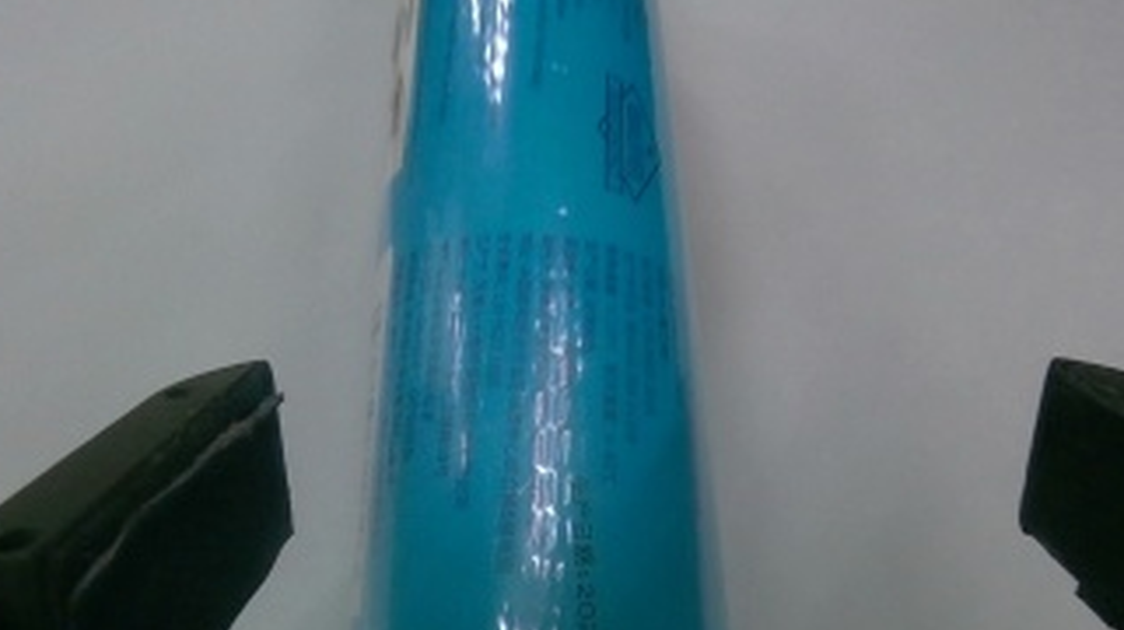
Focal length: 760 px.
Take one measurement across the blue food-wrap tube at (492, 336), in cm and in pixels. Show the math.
Real size ≈ 4.7 cm
Edge pixels: (379, 336), (684, 336)
Size in the image = 684 − 379 = 305 px
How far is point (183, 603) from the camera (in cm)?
7.0
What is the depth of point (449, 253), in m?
0.12
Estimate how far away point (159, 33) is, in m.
0.19
